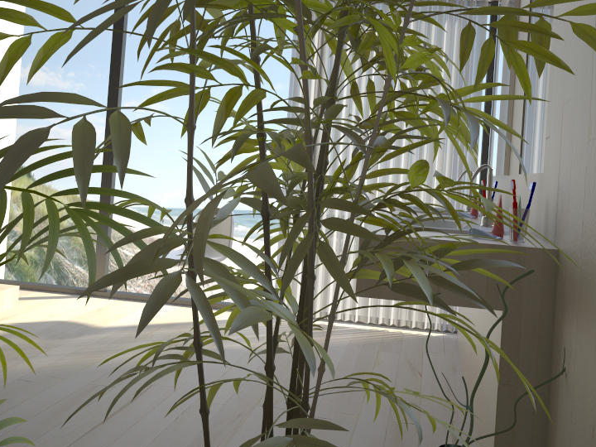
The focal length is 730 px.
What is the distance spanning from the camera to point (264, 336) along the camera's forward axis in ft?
13.6

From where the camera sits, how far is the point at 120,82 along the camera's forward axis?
16.1 ft

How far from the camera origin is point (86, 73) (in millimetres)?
14281

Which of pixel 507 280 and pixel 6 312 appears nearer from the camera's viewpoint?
pixel 507 280

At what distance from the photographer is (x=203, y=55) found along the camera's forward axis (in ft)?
2.75

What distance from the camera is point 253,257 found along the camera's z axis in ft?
50.0

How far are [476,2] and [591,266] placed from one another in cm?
319

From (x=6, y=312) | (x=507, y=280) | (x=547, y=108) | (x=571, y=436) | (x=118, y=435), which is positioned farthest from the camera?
(x=6, y=312)

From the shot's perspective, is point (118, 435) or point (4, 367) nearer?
point (4, 367)

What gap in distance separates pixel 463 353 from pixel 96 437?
5.95 feet

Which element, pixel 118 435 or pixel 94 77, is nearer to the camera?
pixel 118 435

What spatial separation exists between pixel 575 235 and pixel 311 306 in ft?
3.44

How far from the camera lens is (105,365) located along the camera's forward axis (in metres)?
3.39

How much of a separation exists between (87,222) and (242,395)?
7.38 feet

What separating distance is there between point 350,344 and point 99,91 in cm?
1162

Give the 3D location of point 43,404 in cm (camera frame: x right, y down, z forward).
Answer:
(-95, 67, 282)

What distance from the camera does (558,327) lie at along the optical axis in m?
1.90

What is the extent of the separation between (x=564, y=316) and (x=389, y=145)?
1098mm

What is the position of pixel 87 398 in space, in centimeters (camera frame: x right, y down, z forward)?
(-81, 67, 292)

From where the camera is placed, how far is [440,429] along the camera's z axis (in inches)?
112

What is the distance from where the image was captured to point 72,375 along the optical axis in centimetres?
320

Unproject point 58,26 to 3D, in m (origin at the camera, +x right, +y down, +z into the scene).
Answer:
(-4.63, -3.81, 13.96)

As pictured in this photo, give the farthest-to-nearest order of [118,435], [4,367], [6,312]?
[6,312]
[118,435]
[4,367]
